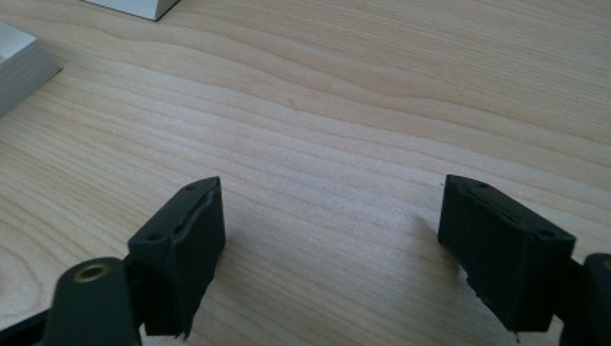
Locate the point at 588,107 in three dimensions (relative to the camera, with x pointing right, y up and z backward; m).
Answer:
(0.121, 0.028, -0.132)

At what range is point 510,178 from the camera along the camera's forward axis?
11.5cm

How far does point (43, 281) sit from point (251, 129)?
8.5 cm

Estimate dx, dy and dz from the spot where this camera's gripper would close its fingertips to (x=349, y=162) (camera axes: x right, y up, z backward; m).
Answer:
(0.008, 0.011, -0.007)

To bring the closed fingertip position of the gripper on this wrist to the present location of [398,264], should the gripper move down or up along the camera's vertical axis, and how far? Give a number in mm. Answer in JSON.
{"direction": "down", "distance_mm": 23}

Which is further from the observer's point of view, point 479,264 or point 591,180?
point 591,180

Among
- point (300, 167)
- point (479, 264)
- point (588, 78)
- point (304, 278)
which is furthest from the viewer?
point (588, 78)

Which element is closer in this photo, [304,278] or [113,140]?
[304,278]

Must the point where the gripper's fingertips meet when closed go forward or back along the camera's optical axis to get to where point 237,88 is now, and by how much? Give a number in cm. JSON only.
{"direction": "forward", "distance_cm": 2.6}

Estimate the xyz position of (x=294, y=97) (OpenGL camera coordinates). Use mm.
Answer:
(-4, 33, -136)

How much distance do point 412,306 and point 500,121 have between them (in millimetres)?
86

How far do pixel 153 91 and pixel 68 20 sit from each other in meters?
0.076

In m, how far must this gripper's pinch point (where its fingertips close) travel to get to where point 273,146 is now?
0.029

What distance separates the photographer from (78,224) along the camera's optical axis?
0.107 meters

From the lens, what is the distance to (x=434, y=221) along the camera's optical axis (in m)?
0.107

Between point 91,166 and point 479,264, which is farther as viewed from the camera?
point 91,166

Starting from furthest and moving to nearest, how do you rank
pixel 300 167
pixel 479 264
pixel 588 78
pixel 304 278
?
pixel 588 78, pixel 300 167, pixel 304 278, pixel 479 264

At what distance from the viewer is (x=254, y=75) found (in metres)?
0.142

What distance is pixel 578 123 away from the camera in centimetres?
12.8

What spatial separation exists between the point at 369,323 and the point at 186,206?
0.061 meters

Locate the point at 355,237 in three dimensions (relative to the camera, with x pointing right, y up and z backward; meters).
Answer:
(0.017, -0.021, -0.104)

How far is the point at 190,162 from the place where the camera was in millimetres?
119

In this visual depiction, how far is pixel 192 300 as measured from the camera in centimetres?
6.6

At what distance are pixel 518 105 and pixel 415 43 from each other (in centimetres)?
5.4

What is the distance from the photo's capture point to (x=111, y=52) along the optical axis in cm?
15.0

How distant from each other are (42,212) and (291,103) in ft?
0.328

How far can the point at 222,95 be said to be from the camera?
13.6cm
